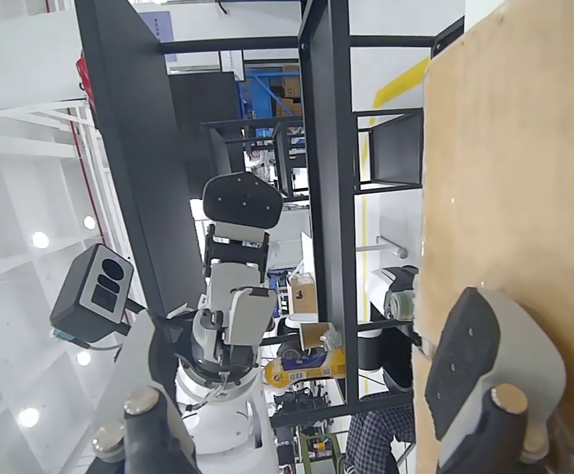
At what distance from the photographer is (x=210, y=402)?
27.9 cm

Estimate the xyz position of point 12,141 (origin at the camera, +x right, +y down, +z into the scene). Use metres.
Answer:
(-2.883, -0.985, 3.740)

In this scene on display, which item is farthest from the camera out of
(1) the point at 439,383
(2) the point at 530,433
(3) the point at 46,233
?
(3) the point at 46,233

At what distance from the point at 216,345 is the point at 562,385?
0.204 meters

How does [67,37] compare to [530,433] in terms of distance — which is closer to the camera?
[530,433]

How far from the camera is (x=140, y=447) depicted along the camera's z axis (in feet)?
0.223

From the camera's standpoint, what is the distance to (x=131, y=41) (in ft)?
1.905

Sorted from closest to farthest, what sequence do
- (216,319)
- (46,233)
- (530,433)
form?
(530,433) → (216,319) → (46,233)

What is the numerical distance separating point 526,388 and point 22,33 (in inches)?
171.81

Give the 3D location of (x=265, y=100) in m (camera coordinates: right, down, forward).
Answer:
(-0.225, -1.332, 3.434)

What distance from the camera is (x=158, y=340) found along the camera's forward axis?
0.104 meters

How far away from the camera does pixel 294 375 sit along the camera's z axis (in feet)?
1.880

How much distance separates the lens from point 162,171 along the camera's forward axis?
64.9cm

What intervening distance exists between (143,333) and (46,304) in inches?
189.54

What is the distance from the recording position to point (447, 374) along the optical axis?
0.081 m

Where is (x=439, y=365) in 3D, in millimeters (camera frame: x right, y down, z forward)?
(44, 38, 87)

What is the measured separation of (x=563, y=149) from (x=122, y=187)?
53.7cm

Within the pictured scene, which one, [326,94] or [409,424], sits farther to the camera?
[409,424]

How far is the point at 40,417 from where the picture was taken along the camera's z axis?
11.566ft

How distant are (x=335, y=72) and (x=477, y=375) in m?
0.503

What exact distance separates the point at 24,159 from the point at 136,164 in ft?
14.495

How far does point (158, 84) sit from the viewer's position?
2.264 feet
